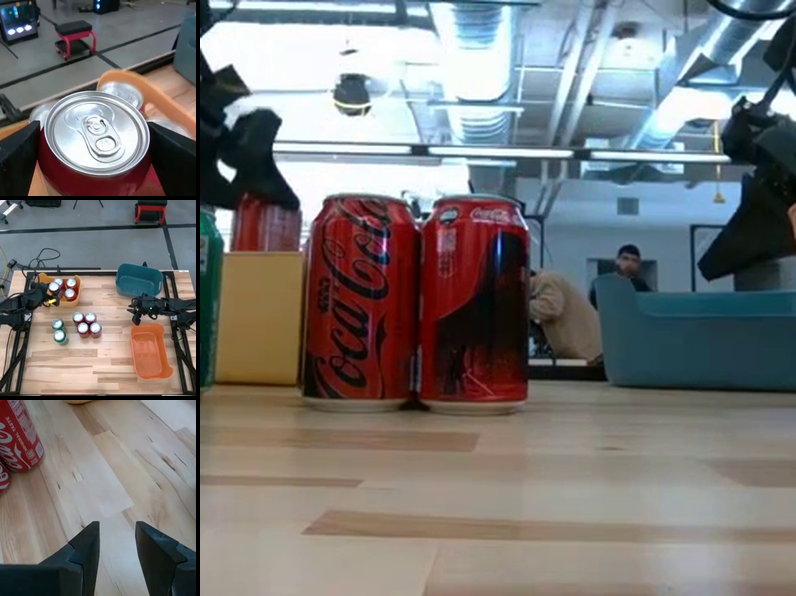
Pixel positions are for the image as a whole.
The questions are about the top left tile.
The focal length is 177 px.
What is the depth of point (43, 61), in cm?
229.4
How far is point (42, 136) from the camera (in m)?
0.092
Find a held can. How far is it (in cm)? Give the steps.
Pixel: (95, 138)
Edge pixels: (40, 143), (149, 143)
Span in pixels = 149 - 40 = 109 px
Actual span ≈ 5.4 cm
Distance = focal length * actual span / span in pixels = 177 * 5.4 / 109 = 8.8 cm
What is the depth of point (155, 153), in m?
0.091
